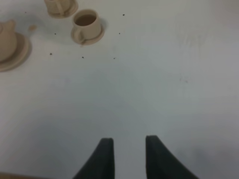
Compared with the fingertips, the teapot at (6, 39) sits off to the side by 21.6 centimeters left.
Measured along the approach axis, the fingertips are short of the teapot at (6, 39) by 36.3 centimeters.
